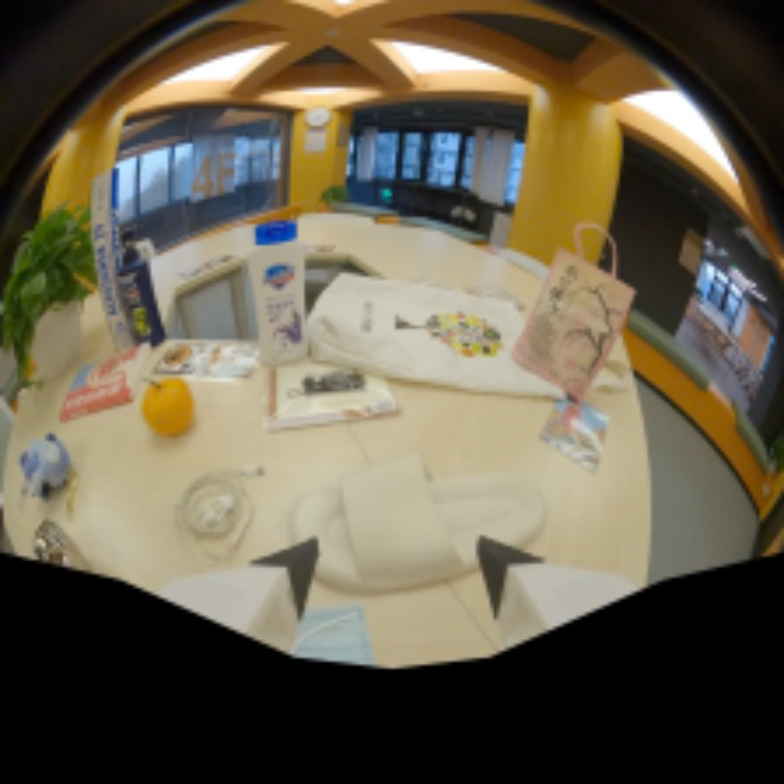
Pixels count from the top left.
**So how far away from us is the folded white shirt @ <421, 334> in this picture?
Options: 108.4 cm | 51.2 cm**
51.2 cm

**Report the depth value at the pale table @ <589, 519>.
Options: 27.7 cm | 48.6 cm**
27.7 cm

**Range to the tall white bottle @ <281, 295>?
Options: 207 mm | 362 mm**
362 mm

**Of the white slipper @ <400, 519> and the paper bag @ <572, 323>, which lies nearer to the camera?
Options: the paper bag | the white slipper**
the white slipper

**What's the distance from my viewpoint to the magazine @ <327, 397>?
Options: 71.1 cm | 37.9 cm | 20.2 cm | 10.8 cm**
37.9 cm

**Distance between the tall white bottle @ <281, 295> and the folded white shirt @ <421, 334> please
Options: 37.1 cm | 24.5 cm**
24.5 cm

